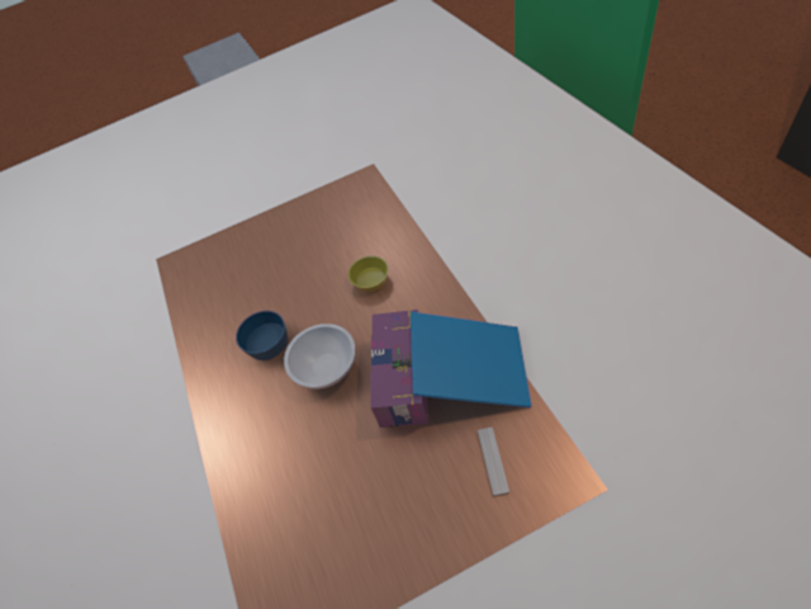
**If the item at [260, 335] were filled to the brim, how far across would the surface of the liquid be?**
64 millimeters.

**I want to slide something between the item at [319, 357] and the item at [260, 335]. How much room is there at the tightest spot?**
19 millimeters.

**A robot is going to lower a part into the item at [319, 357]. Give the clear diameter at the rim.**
81 millimeters.

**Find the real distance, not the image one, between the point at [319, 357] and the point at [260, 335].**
96 millimeters.

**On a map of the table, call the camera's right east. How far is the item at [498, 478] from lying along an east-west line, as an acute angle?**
81 degrees.

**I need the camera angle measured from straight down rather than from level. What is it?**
37 degrees.

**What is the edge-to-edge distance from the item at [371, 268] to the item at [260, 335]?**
103 millimeters.

